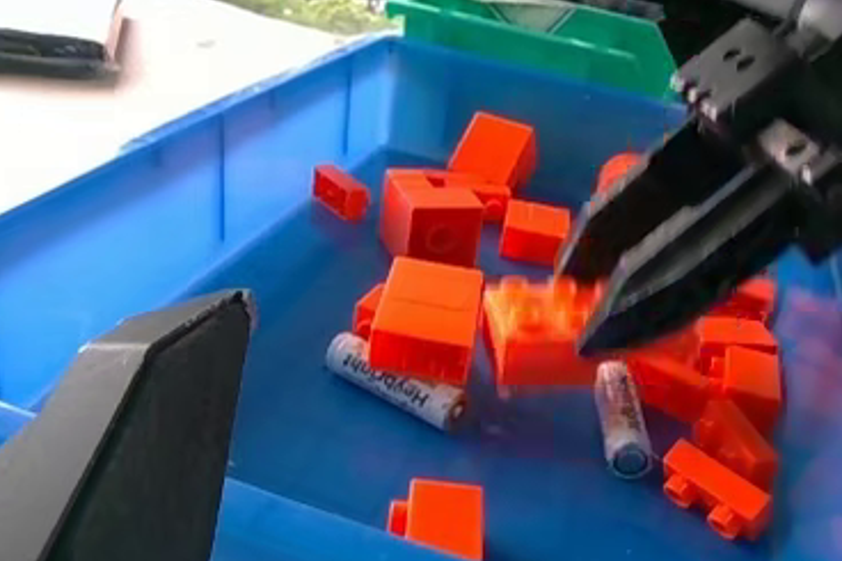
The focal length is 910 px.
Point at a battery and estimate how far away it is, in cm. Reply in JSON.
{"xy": [431, 401], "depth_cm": 26.6}
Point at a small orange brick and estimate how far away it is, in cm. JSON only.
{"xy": [534, 230], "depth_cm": 37.6}
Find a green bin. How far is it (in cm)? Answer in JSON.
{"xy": [488, 28], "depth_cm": 46.9}
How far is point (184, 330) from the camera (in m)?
0.086
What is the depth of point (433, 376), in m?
0.270
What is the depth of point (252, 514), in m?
0.150
